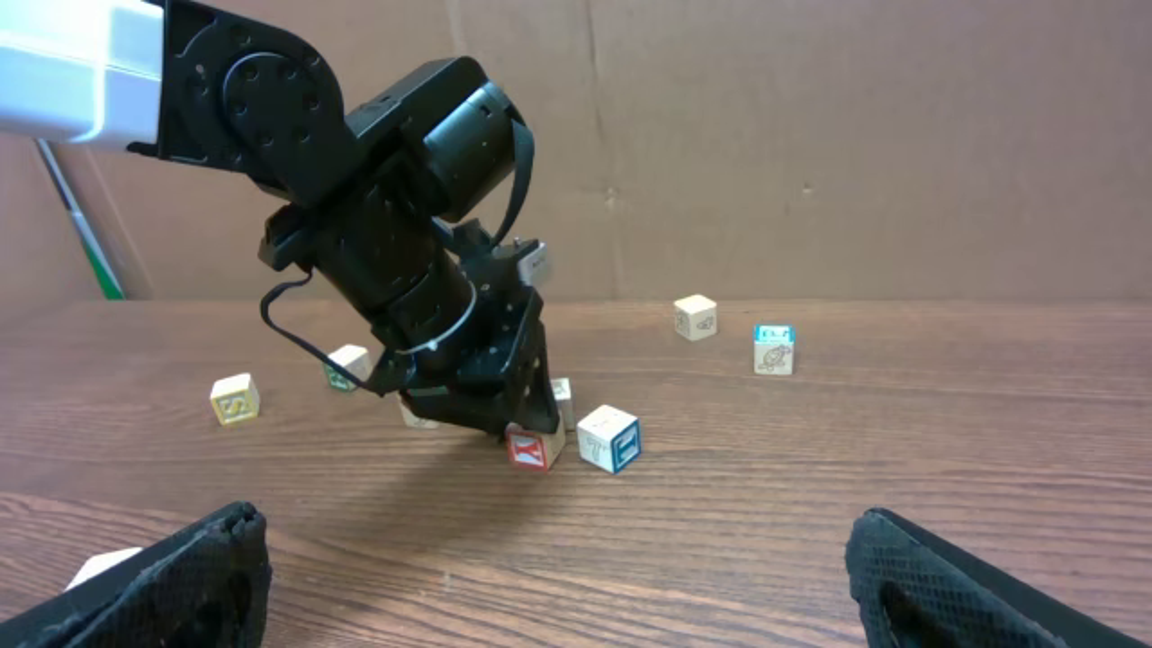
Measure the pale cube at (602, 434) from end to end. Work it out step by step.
True span ≈ 4.6 cm
Opposite edges: (580, 423), (640, 453)
Span in pixels = √((640 - 580)² + (453 - 423)²) = 67 px
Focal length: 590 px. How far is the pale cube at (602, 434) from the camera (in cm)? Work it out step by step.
Depth = focal length · true span / span in pixels = 590 · 4.6 / 67 = 40.5 cm
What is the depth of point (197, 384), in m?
0.592
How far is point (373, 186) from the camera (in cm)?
26.9
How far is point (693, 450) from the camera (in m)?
0.402
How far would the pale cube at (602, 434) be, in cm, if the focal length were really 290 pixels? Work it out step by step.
Depth = focal length · true span / span in pixels = 290 · 4.6 / 67 = 19.9 cm
